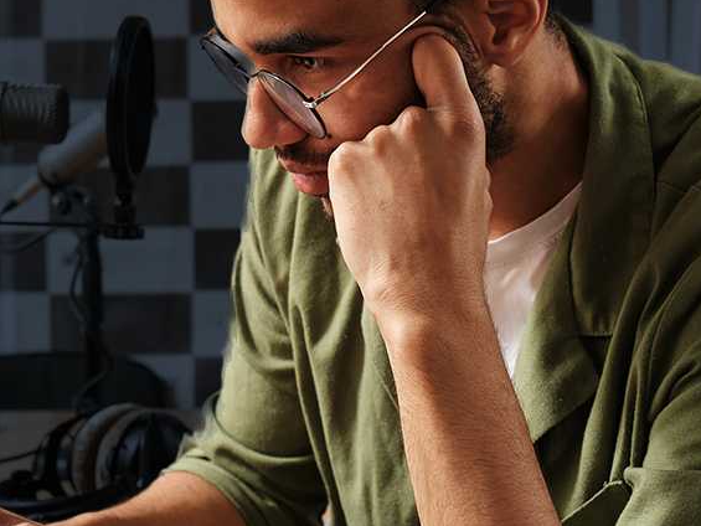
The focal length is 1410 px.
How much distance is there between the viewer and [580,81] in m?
1.05

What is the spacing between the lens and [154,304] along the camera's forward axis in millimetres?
2901

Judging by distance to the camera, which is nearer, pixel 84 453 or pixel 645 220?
pixel 645 220

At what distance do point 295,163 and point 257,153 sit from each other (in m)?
0.30

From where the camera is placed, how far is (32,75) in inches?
115

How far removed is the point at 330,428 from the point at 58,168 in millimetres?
803

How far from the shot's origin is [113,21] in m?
2.91

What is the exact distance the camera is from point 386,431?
1.06 metres

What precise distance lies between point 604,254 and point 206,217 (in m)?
1.99

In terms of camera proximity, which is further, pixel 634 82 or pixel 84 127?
pixel 84 127

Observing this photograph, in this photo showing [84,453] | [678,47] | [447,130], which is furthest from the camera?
[678,47]

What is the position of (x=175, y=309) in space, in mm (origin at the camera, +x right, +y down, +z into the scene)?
(-363, 97, 2907)

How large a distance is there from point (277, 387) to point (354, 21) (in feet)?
1.24

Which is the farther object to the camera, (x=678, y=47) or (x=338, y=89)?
(x=678, y=47)

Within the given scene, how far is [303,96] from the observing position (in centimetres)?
94

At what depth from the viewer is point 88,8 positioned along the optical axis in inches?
114

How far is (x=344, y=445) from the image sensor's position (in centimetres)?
111

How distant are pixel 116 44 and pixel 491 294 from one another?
526mm

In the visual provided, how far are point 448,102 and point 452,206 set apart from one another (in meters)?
0.08

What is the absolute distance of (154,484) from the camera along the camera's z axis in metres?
1.14

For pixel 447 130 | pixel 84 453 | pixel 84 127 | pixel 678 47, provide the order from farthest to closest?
pixel 678 47 → pixel 84 127 → pixel 84 453 → pixel 447 130

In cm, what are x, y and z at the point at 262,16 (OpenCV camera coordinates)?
(-6, -16, 91)

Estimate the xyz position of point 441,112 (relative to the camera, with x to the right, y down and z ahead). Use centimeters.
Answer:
(6, -10, 92)
